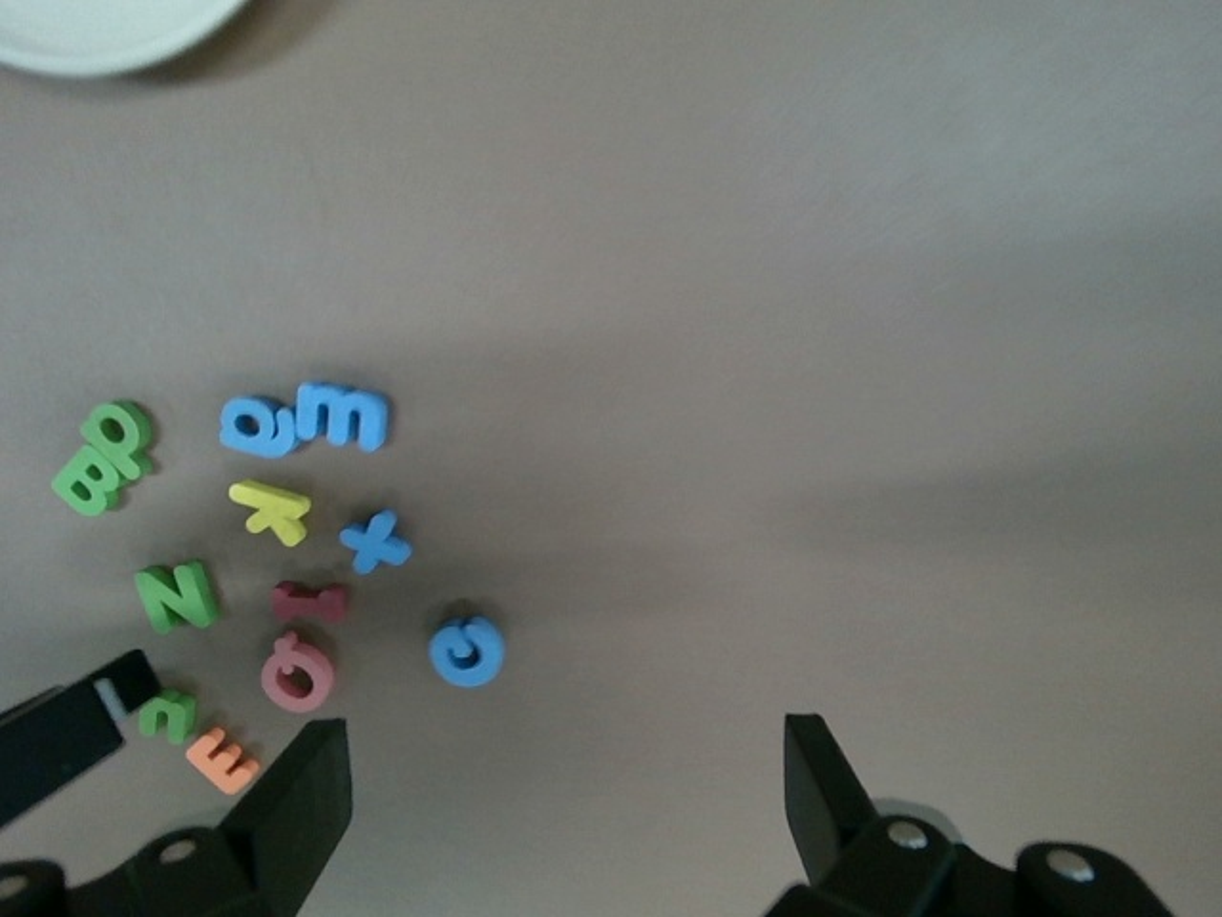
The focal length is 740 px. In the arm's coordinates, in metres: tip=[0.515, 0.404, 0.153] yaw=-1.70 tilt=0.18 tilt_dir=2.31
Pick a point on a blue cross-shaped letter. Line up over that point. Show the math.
Blue cross-shaped letter: pixel (375, 543)
Going straight down, the gripper lands at: (628, 511)
Offset right in the picture ≈ -0.109 m
Offset up in the picture ≈ -0.015 m
Picture right, in the arm's axes = (cos(yaw), sin(yaw)) = (cos(-1.70), sin(-1.70)) = (-0.129, -0.992)
Picture up, in the arm's axes = (-sin(yaw), cos(yaw)) = (0.992, -0.129)
Move = offset right · picture right + offset up · picture up = -0.109 · (-0.129, -0.992) + (-0.015) · (0.992, -0.129) = (-0.001, 0.110) m
Goal = tip + move = (0.515, 0.404) + (-0.001, 0.110) = (0.514, 0.514) m
Length of the move = √((-0.001)² + 0.110²) = 0.110 m
Lined up before moving (within 0.02 m)? 0.110 ≥ 0.02, so no
